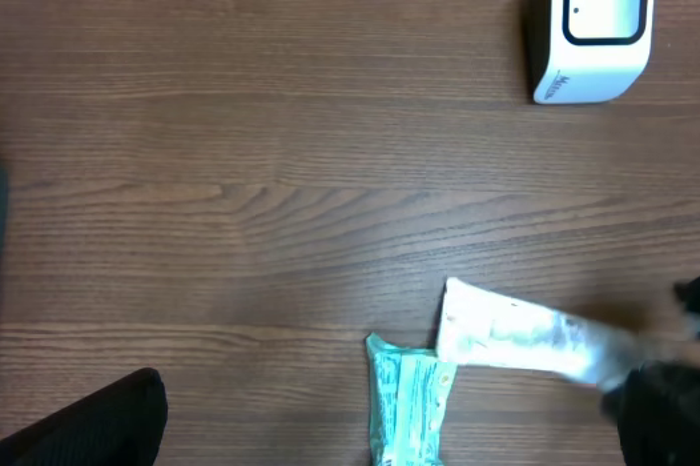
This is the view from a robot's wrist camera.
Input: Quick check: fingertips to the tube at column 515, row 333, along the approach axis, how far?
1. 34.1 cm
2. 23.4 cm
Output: 2
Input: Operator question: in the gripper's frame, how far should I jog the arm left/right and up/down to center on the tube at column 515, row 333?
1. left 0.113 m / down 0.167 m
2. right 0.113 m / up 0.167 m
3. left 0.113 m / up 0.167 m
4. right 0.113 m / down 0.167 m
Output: 4
